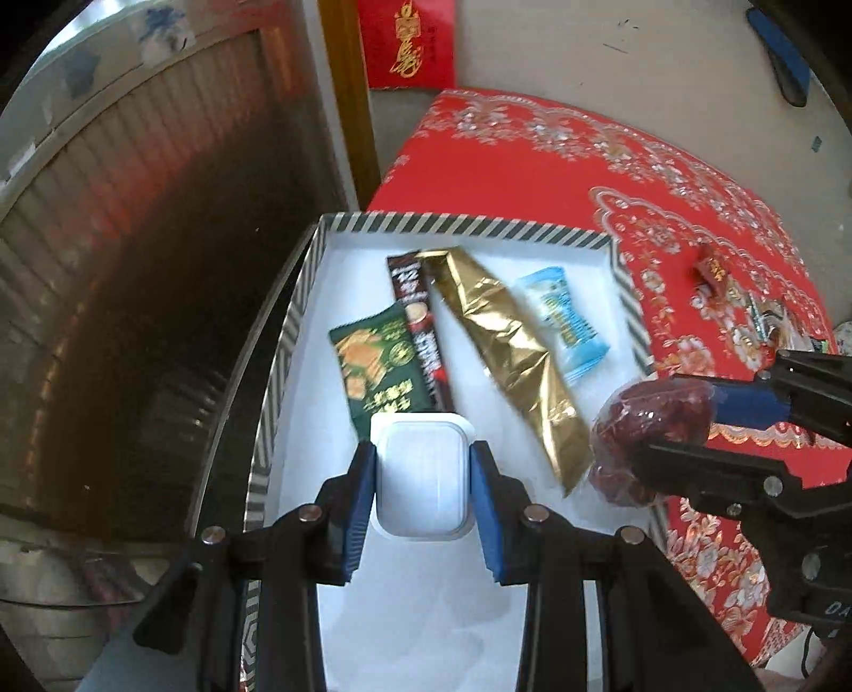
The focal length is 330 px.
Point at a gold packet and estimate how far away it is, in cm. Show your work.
Position in the image: (522, 366)
Edge pixels: (491, 374), (541, 342)
Apparent size = √((541 − 491)² + (374 − 342)²) = 59 px
Physical size ≈ 3.4 cm
Distance from the camera = focal length × physical size ÷ apparent size = 330 × 3.4 ÷ 59 = 19.0 cm
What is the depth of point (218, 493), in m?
0.398
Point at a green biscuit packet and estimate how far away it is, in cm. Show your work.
Position in the image: (377, 356)
Edge pixels: (344, 383), (418, 360)
Apparent size = √((418 − 344)² + (383 − 360)²) = 77 px
Physical size ≈ 4.6 cm
Distance from the camera = focal length × physical size ÷ apparent size = 330 × 4.6 ÷ 77 = 19.7 cm
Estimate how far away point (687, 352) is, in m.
0.204
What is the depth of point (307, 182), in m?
0.504
